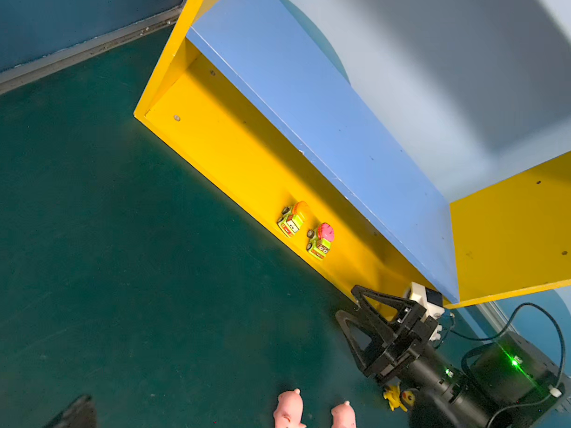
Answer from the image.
distance camera to the blue board seen at (247, 35)	13.8 inches
fingertip aim correction toward the blue board seen at (247, 35)	0.3 inches to the left / 4.1 inches up
gripper move toward the pig seen at (290, 404)	1.6 inches to the right / 9.9 inches down / 6.7 inches forward
